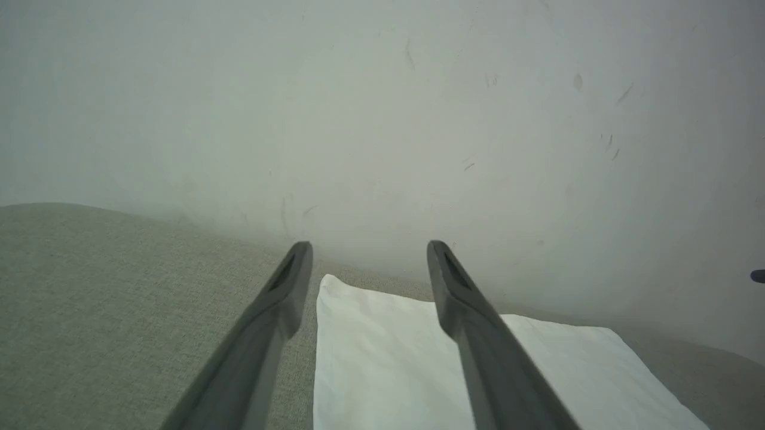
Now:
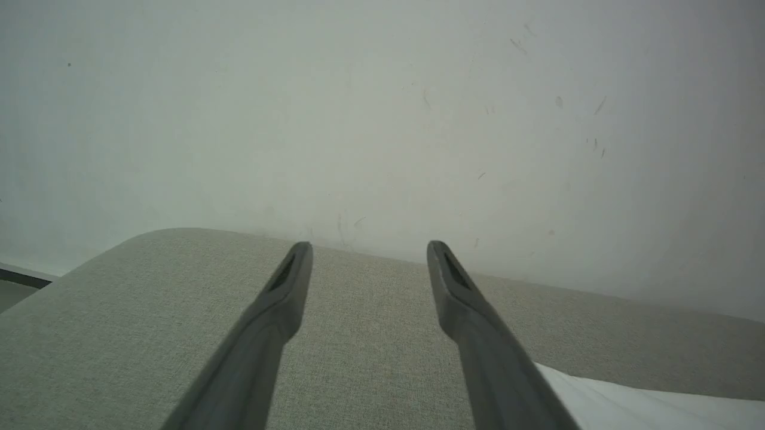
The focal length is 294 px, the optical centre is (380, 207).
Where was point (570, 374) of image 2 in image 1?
out of view
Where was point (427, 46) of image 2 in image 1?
out of view
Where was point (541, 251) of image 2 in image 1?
[525, 261]
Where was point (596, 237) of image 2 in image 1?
[590, 251]
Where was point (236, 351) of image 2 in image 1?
on the gripper
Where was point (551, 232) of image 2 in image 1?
[540, 240]
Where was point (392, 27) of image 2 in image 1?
out of view
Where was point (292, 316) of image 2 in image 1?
on the gripper
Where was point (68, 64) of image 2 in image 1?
out of view
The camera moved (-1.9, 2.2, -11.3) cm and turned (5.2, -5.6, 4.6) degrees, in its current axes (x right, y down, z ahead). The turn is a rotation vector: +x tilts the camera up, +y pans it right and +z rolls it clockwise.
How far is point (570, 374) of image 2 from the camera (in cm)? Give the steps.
Same point in image 1: out of view, so can't triangulate
Depth: about 25.3 cm
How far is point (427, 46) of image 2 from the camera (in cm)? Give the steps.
Same point in image 1: out of view, so can't triangulate
Depth: about 40.5 cm
